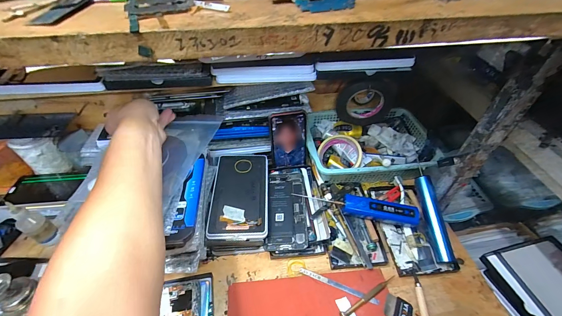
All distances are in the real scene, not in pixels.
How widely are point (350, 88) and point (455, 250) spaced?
368mm

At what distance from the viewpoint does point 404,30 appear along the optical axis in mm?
174

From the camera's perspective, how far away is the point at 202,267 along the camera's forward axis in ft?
1.47

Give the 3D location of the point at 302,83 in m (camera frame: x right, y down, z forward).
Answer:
(0.040, -0.138, 0.489)

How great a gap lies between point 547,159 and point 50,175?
859 mm

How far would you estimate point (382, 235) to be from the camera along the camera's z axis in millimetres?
483

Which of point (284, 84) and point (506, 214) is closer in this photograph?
point (284, 84)

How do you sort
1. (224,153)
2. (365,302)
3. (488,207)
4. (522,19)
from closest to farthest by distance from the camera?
1. (522,19)
2. (365,302)
3. (224,153)
4. (488,207)

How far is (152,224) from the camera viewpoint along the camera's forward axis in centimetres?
26.7

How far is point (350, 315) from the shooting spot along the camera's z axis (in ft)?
1.30

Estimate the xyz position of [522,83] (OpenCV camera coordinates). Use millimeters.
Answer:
(291, -90, 320)

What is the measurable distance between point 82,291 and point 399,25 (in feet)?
0.94

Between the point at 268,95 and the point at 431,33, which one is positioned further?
the point at 268,95

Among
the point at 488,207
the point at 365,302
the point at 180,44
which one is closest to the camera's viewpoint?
the point at 180,44

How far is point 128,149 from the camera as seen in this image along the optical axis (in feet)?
1.00

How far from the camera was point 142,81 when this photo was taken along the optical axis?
44.5 centimetres

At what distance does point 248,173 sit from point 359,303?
29.0 centimetres

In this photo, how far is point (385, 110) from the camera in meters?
0.61

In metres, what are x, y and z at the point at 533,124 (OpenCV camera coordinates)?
(0.338, -0.045, 0.356)

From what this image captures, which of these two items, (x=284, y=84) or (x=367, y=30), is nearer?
(x=367, y=30)

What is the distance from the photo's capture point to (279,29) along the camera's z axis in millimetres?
162

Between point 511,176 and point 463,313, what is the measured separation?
43.6cm

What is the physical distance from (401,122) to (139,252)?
605 mm
